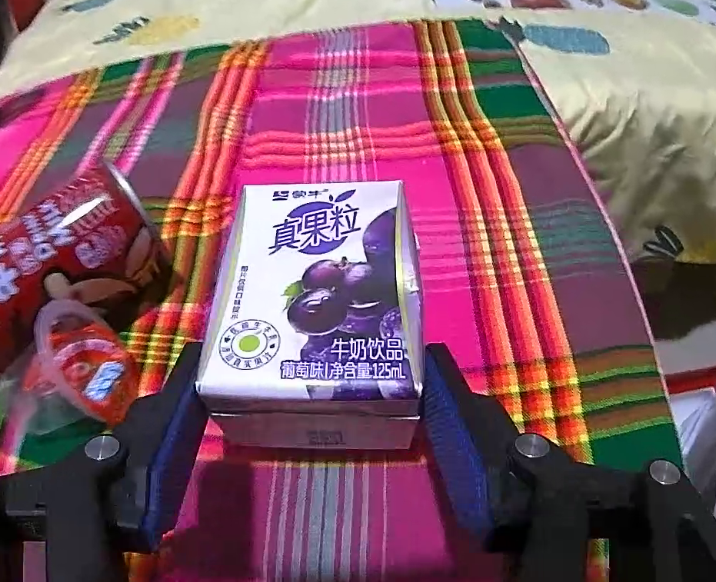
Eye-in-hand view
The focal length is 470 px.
Prompt: Distance of point [364, 492] from the lens? Tell me briefly.
Response: Roughly 12.9cm.

Prompt: Compared with point [625, 427], is point [536, 579] farther from the camera?
Response: no

Prompt: Depth reading at point [535, 487]? Tell me briefly.
Response: Roughly 7.2cm.

Prompt: does point [421, 526] sit further than 20cm away from the lens
Response: no

